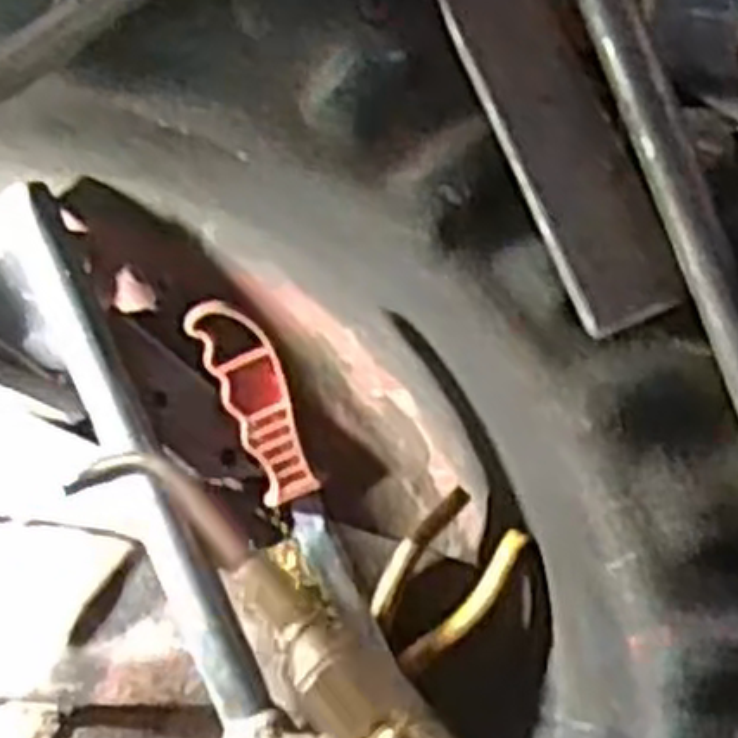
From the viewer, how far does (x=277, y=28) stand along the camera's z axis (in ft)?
1.78

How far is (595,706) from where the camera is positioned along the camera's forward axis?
22.51 inches

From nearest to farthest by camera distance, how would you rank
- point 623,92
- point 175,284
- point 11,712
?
point 623,92, point 11,712, point 175,284

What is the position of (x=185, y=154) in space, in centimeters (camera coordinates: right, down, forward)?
(-8.4, -9.8, 58.5)

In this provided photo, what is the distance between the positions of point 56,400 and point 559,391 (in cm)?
24.8

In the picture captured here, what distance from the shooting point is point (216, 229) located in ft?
2.08

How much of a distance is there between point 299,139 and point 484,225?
0.09 meters

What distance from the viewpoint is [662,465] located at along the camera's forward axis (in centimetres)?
52.6

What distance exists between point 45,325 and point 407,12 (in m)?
0.23

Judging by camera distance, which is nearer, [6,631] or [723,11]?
[723,11]

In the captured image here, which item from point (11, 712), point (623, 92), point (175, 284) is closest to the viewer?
point (623, 92)

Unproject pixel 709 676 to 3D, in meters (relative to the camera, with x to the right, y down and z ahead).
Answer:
(0.134, 0.121, 0.514)

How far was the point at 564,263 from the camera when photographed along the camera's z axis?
520mm

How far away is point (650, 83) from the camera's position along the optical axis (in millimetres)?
514

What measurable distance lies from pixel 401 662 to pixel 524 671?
0.06 meters

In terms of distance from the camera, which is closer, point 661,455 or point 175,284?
point 661,455

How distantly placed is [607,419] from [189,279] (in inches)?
9.39

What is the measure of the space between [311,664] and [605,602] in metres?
0.22

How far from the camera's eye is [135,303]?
2.150ft

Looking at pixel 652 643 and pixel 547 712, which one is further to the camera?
pixel 547 712

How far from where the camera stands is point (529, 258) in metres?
0.53

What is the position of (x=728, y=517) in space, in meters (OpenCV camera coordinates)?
(0.144, 0.060, 0.527)

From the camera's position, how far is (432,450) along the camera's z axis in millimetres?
640
